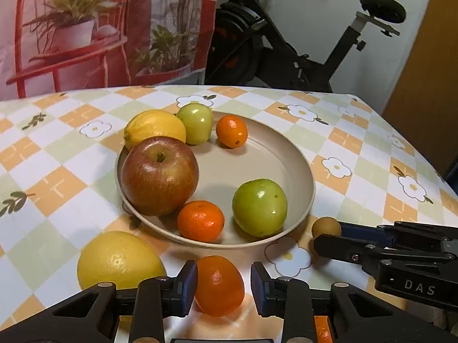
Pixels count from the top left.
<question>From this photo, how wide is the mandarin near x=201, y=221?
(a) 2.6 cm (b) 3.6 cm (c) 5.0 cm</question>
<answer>b</answer>
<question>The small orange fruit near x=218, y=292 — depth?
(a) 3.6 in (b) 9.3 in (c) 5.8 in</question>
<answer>c</answer>
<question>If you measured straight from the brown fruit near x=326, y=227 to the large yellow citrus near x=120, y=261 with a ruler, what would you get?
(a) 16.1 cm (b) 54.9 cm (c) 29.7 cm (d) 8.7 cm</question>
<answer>a</answer>
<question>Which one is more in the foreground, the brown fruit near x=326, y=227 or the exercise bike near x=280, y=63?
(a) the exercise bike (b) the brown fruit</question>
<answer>b</answer>
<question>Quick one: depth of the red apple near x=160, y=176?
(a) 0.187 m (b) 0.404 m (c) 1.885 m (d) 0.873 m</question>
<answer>a</answer>
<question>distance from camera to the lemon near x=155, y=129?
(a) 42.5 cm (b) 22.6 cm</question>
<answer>b</answer>
